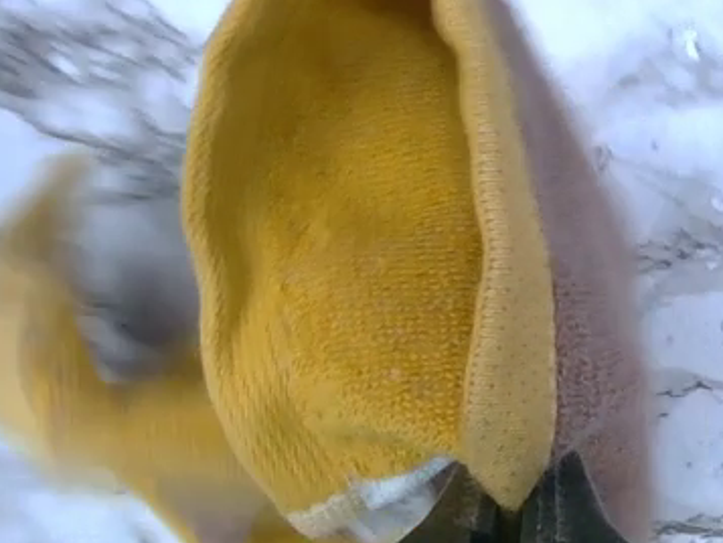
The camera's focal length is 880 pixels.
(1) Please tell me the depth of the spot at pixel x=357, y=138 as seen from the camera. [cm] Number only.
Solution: 17.0
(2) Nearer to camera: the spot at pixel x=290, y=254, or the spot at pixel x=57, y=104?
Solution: spot at pixel x=290, y=254
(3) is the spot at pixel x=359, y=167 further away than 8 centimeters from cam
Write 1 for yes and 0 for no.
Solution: 1
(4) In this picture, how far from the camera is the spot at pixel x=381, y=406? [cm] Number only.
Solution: 14.8
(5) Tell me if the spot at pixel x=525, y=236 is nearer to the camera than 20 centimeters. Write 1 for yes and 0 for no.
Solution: 1
